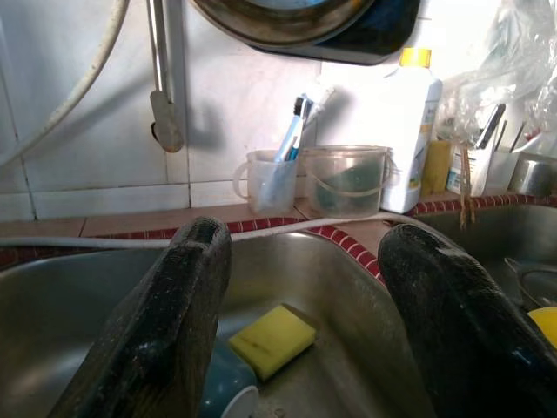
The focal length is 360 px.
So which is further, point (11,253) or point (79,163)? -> point (79,163)
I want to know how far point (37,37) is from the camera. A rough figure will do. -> ~15 inches
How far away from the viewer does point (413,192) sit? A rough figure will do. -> ~21 inches
